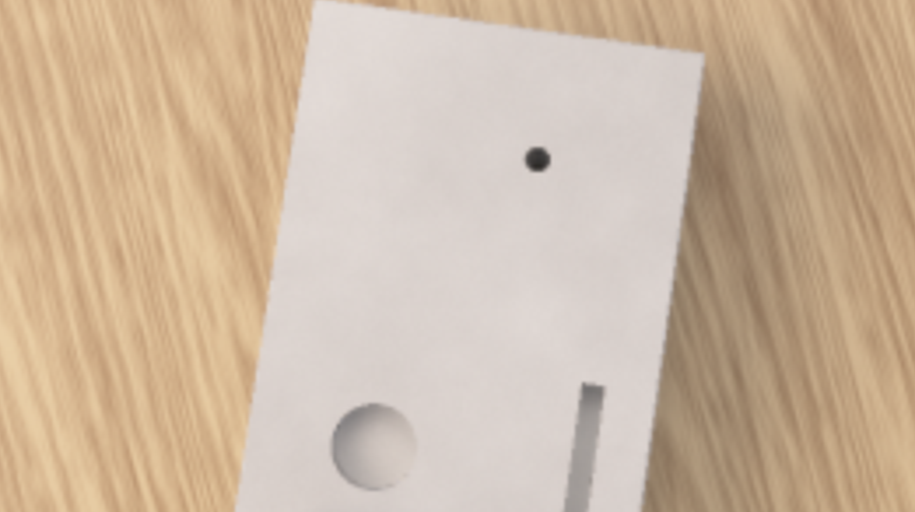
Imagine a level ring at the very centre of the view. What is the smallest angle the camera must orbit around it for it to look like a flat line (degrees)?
87°.
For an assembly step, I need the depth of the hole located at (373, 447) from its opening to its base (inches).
0.3 inches.
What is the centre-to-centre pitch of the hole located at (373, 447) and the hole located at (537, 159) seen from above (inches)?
3.1 inches.
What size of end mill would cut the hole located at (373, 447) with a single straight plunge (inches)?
0.8 inches.
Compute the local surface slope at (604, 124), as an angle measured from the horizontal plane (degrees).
0°.
